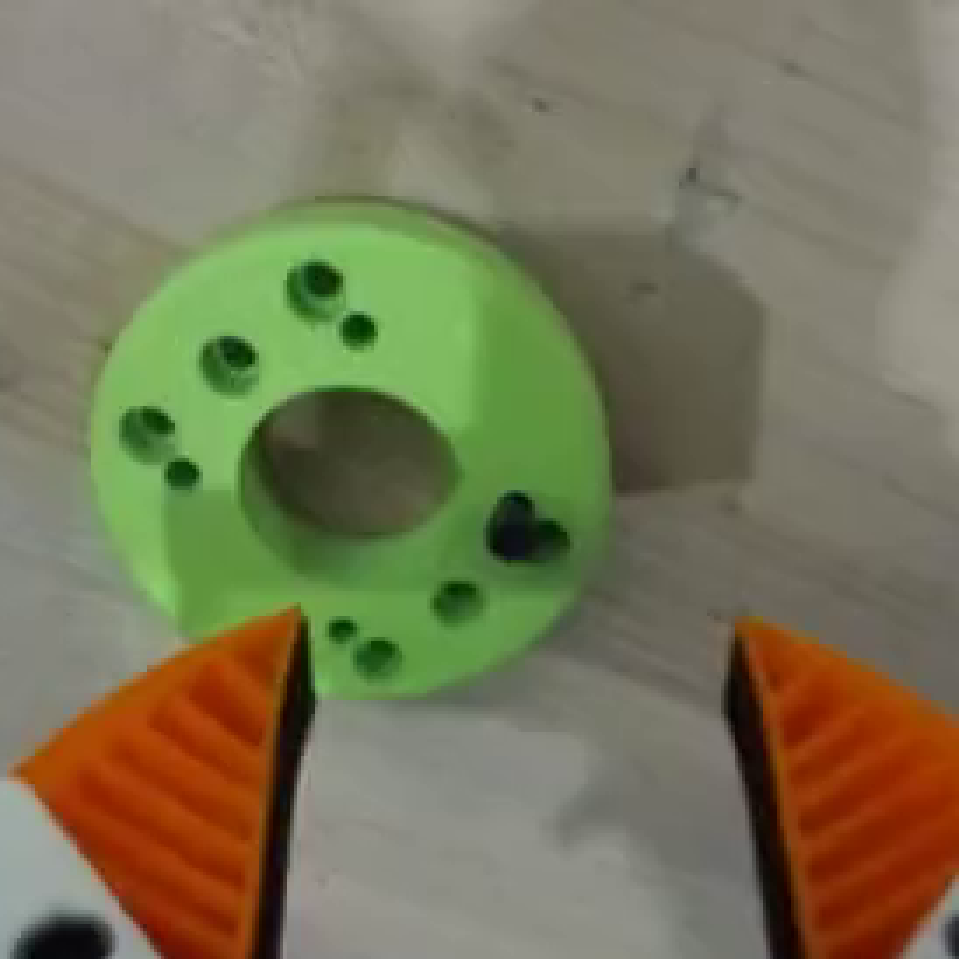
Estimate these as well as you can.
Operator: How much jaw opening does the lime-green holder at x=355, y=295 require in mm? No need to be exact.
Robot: 86
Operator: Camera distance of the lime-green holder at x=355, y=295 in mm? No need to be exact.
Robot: 200
